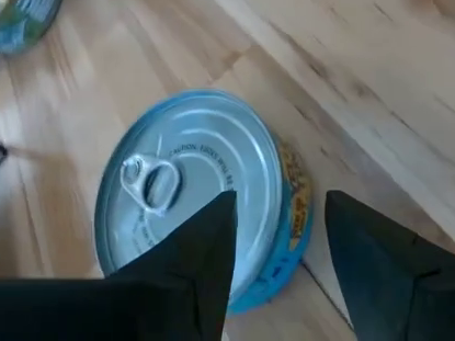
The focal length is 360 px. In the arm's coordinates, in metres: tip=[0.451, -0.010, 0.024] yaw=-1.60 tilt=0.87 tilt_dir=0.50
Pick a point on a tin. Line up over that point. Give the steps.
Tin: pixel (188, 197)
Where the gripper would land: (286, 208)
Gap right in the picture ≈ -0.036 m
Gap up in the picture ≈ 0.007 m
Picture right, in the arm's axes = (cos(yaw), sin(yaw)) = (cos(-1.60), sin(-1.60)) = (-0.029, -1.000)
Picture up, in the arm's axes = (-sin(yaw), cos(yaw)) = (1.000, -0.029)
Move = gap right × picture right + gap up × picture up = -0.036 × (-0.029, -1.000) + 0.007 × (1.000, -0.029) = (0.008, 0.036) m
New position = tip + move = (0.451, -0.010) + (0.008, 0.036) = (0.459, 0.026) m
Length of the move = √(0.008² + 0.036²) = 0.037 m
Already lined up (within 0.02 m)? 0.037 ≥ 0.02, so no
